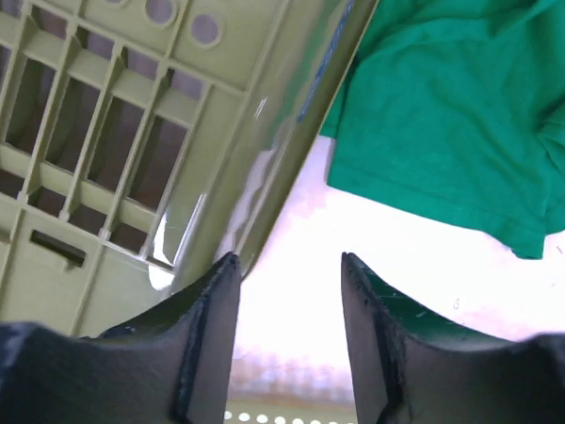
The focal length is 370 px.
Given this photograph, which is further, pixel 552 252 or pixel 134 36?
pixel 552 252

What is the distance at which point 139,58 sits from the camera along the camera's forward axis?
0.13m

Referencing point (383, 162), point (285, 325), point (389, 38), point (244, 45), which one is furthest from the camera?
point (285, 325)

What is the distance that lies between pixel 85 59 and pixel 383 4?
20.0 cm

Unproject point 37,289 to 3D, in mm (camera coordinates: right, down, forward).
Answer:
(-96, 30, 144)

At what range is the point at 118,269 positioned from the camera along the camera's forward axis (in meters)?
0.14

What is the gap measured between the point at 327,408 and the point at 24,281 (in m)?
0.27

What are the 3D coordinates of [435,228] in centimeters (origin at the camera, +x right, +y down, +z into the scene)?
(12.1, 1.3, 28.7)

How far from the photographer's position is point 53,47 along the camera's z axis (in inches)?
4.99

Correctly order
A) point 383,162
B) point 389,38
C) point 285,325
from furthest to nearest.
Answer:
point 285,325, point 383,162, point 389,38

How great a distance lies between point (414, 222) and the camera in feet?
0.94

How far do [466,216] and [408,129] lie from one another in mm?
81

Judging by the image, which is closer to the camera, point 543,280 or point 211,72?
point 211,72

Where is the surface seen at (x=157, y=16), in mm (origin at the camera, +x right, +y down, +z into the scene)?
(-41, -64, 120)

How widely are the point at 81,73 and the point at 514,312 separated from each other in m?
0.34

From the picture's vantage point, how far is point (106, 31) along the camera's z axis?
0.12 metres

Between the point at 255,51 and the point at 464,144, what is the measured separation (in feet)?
0.66

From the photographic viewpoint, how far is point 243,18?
0.12m

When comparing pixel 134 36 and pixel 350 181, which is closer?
pixel 134 36

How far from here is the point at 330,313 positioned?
0.30 m

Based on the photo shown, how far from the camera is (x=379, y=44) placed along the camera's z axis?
25.0 cm

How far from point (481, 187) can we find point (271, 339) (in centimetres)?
20.6

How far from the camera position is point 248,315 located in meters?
0.31
